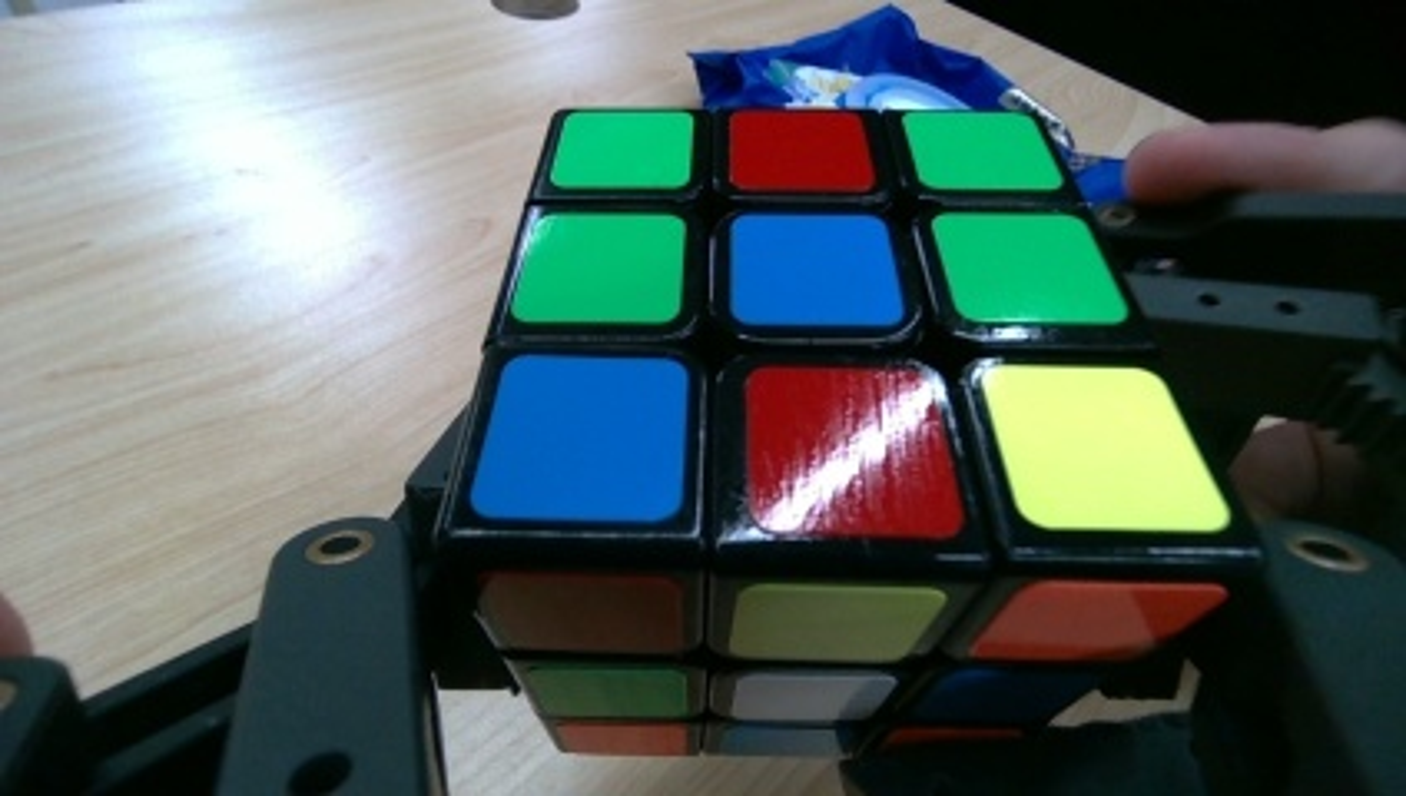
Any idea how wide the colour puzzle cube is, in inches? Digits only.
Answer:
2.6
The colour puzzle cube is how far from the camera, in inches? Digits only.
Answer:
2.4
